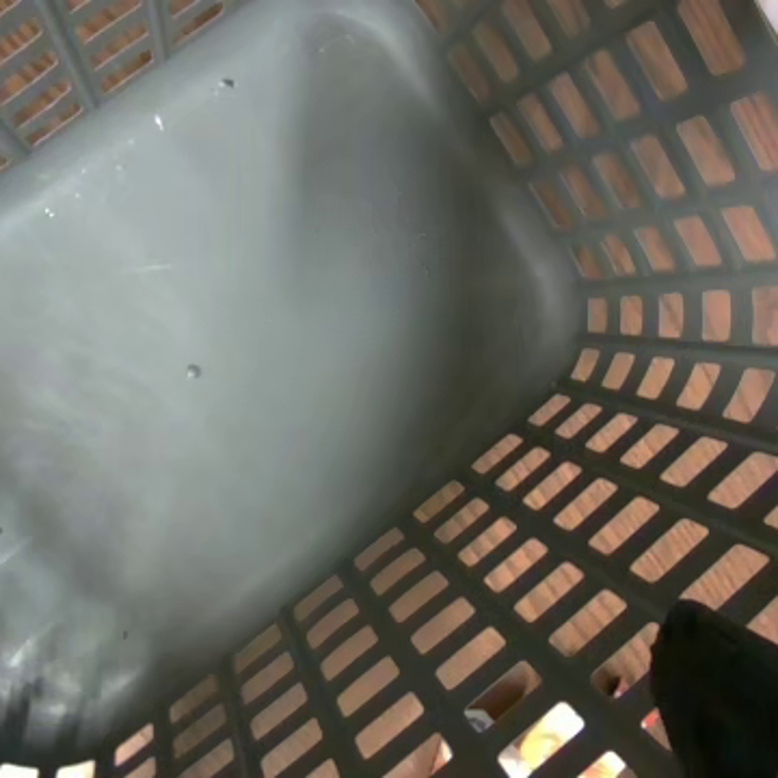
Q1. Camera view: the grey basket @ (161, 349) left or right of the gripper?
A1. Left.

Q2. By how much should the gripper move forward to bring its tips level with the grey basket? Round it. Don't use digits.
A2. Twenty-one centimetres.

